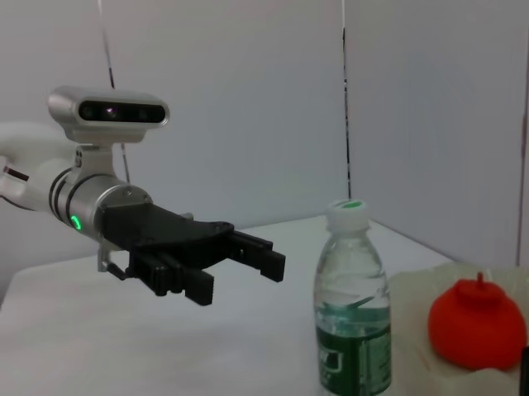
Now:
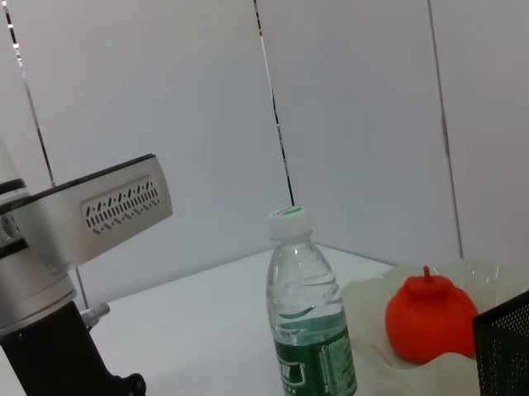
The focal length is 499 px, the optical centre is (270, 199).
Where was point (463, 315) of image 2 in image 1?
[510, 327]
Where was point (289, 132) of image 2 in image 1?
[357, 102]
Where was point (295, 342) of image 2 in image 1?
[336, 331]
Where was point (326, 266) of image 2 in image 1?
[377, 263]
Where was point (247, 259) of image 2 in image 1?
[297, 224]
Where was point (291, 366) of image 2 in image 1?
[329, 353]
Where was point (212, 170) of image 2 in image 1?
[273, 132]
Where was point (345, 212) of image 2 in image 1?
[403, 193]
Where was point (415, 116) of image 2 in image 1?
[495, 108]
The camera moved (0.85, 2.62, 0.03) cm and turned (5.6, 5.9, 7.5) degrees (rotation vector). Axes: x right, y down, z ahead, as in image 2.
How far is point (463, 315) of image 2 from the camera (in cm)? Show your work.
Same point in image 1: (510, 327)
Lens distortion: small
With the camera's turn undone = (510, 327) rotated by (-5.6, -5.9, -7.5) degrees = (472, 344)
Shift in y = 344 - 315 = 29 px
Pixels from centre = 344 - 199 = 145 px
Depth = (focal length * move down - pixels from centre * move ahead) / shift = (499 * 2.62 - 145 * 0.03) / 29 = (1307.38 - 4.35) / 29 = 1303.03 / 29 = 44.9 cm
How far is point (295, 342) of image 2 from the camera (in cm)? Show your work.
Same point in image 1: (336, 331)
Lens distortion: small
With the camera's turn undone = (336, 331) rotated by (-5.6, -5.9, -7.5) degrees = (306, 376)
Shift in y = 376 - 342 = 34 px
Pixels from centre = 376 - 199 = 177 px
Depth = (focal length * move down - pixels from centre * move ahead) / shift = (499 * 2.62 - 177 * 0.03) / 34 = (1307.38 - 5.31) / 34 = 1302.07 / 34 = 38.3 cm
